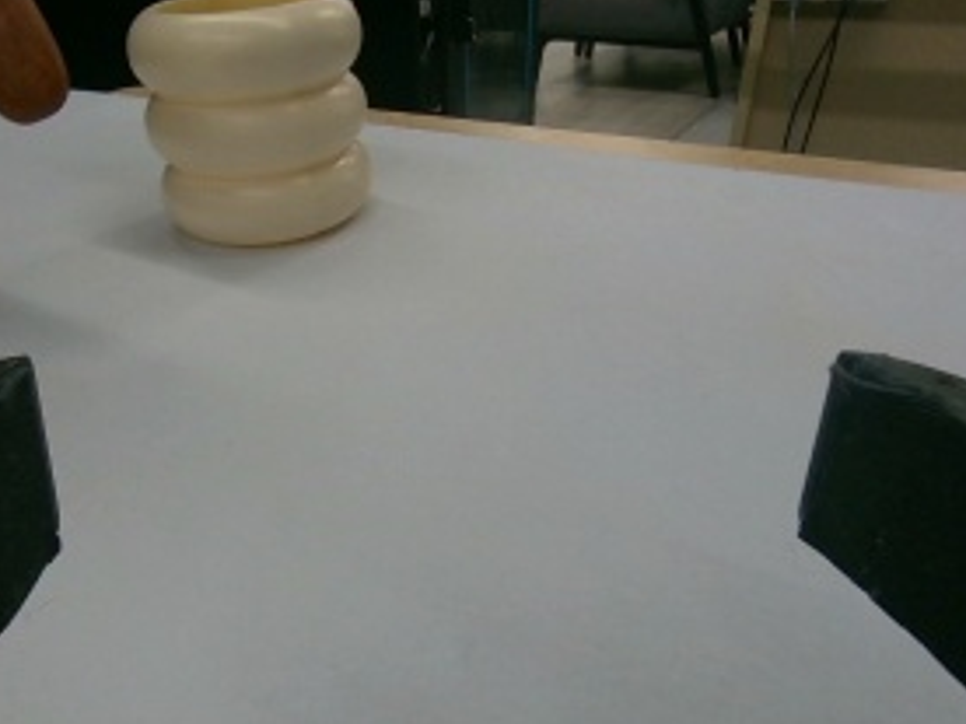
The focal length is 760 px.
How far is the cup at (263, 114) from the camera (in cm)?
33.9
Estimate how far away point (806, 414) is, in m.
0.222
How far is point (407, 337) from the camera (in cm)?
27.8
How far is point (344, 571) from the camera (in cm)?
18.7
